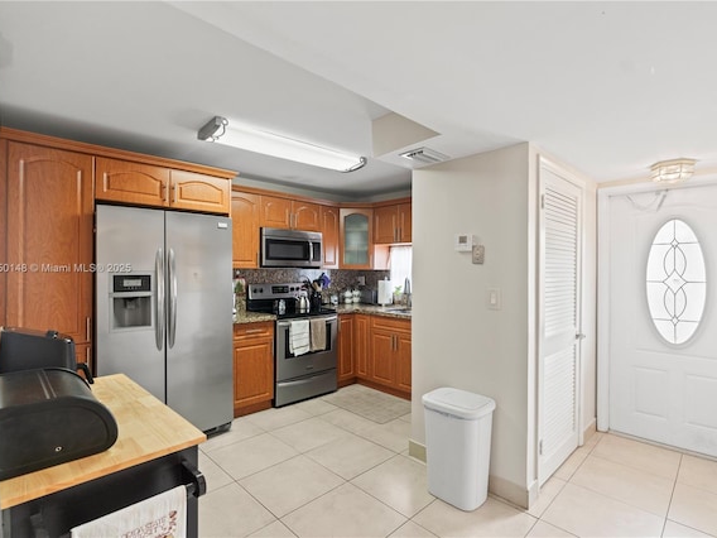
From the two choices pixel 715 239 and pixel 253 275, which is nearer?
pixel 715 239

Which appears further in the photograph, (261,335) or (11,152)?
(261,335)

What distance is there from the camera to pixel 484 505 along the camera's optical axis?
7.30 feet

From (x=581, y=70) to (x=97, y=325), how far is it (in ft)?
10.2

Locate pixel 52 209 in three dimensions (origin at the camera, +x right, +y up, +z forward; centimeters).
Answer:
(-198, 39, 259)

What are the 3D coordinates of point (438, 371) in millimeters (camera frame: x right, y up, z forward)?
(554, -707, 2638)

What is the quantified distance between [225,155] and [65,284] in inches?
61.0

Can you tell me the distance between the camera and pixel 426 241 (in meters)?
2.73

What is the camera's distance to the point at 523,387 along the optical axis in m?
2.21

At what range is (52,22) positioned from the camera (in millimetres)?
1569

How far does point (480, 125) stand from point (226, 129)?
164 centimetres

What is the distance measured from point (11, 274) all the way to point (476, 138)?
289cm

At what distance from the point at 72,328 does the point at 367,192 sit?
344cm

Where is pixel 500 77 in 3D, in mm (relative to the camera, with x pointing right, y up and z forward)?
(553, 742, 1480)

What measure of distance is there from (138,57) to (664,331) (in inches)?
151

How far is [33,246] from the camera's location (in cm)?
252

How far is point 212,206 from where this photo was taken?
10.8 feet

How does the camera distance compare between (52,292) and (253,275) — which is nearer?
(52,292)

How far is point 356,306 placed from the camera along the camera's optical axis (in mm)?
4958

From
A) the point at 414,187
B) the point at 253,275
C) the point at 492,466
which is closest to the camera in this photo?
the point at 492,466

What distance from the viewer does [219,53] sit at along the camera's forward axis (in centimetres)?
177

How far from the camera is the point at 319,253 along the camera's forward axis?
14.8 feet

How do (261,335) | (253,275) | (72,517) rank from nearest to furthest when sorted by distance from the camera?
(72,517)
(261,335)
(253,275)
